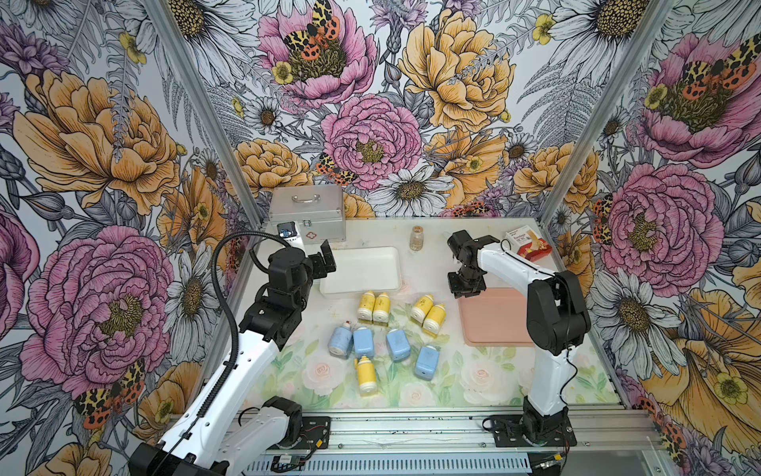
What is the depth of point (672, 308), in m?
0.716
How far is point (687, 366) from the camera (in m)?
0.682
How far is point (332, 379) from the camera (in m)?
0.839
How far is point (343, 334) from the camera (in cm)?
84.2
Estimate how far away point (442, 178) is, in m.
1.126
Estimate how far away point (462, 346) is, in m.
0.902
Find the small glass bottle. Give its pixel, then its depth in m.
(416, 238), 1.116 m
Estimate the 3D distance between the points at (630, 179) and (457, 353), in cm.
68.8
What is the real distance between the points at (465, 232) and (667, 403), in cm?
63.8
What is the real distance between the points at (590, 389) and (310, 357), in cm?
78.8
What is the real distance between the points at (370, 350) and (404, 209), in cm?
62.0
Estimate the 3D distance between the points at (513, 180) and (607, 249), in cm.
39.1
